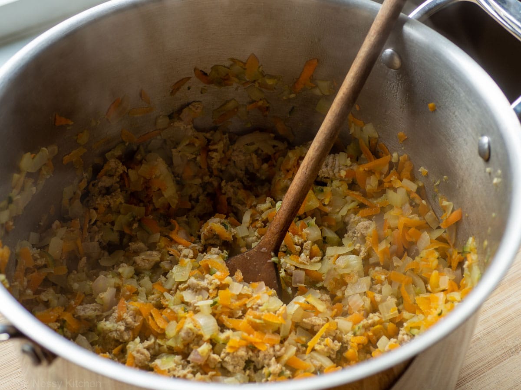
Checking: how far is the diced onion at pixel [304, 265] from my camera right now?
38.1 cm from the camera.
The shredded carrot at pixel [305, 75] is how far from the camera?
39.7 cm, roughly.
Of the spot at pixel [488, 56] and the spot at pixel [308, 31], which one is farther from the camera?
The spot at pixel [488, 56], I'd say.
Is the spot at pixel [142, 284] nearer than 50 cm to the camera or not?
Yes.
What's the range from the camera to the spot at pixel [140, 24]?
The depth is 36.7 cm.
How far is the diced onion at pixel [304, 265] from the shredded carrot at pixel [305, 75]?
~9.8 cm
